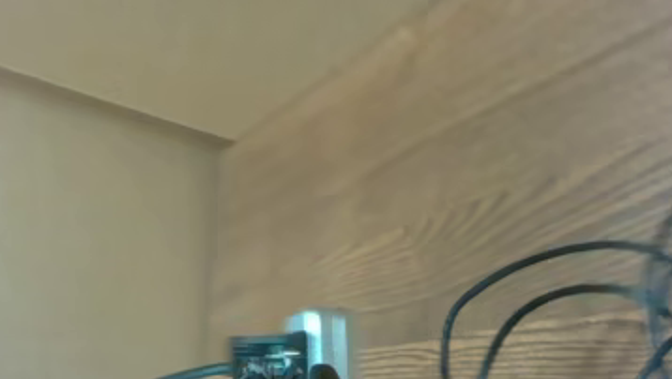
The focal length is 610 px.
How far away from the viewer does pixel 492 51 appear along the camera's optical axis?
2.005ft

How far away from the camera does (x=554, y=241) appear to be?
512 mm

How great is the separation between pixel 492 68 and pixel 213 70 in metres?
0.408

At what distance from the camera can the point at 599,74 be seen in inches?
20.05

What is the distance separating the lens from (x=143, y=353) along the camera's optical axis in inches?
36.94

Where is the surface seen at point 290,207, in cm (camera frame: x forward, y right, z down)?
(86.5, -6.6, 2.4)

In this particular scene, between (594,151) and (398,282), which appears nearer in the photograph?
(594,151)

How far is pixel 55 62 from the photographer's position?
2.729 feet

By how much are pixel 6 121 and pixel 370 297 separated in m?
0.626

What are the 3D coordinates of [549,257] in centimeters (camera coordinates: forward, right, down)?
(51.4, 17.5, 5.6)

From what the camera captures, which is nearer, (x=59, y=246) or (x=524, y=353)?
(x=524, y=353)

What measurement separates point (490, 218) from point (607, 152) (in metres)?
0.121

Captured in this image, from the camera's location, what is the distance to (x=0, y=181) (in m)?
0.877

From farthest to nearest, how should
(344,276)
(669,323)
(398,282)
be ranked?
(344,276) → (398,282) → (669,323)

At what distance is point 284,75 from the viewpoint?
0.862m

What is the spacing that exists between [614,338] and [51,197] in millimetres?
793

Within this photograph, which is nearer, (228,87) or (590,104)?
(590,104)

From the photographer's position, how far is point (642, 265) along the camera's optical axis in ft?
1.479

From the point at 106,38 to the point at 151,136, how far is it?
28.9 cm

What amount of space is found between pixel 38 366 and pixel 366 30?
64.7 centimetres

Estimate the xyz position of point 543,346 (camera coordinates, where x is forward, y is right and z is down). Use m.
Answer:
(0.501, 0.165, 0.125)

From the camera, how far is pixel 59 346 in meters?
0.867

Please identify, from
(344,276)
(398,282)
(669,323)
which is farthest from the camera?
(344,276)
